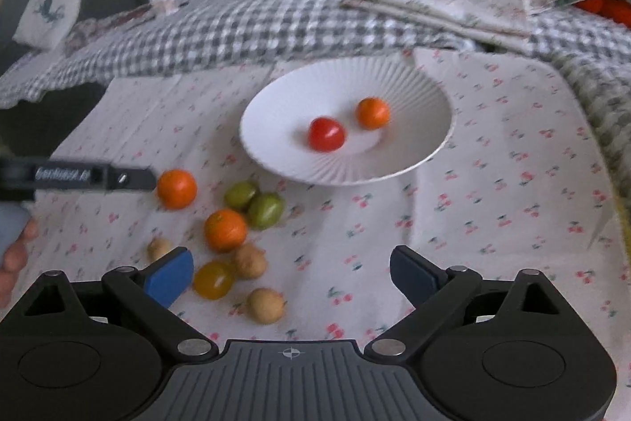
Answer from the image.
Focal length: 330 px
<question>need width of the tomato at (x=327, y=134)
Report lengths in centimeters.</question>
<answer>3.6 cm</answer>
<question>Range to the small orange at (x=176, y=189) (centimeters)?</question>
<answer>31.0 cm</answer>
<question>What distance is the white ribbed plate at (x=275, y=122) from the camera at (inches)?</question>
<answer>13.9 in</answer>
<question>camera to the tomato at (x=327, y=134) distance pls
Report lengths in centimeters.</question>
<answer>31.5 cm</answer>
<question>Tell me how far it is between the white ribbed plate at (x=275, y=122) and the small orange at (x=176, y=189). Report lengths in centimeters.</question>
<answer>12.4 cm</answer>
